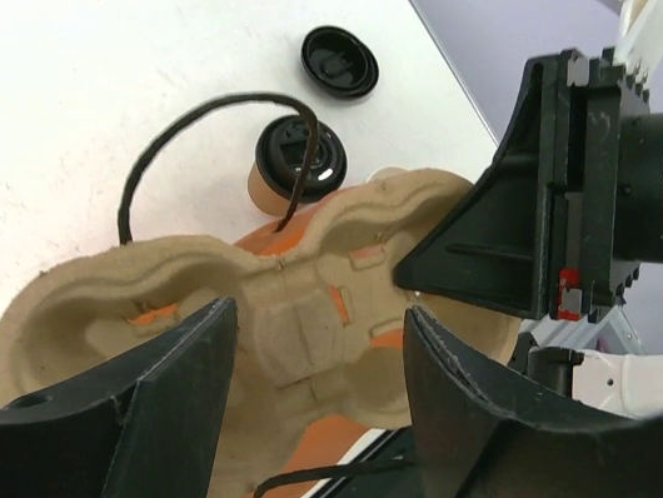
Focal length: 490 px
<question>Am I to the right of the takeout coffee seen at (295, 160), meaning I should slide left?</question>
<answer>Yes.</answer>
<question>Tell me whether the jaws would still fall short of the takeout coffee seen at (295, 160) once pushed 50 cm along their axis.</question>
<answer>No.</answer>
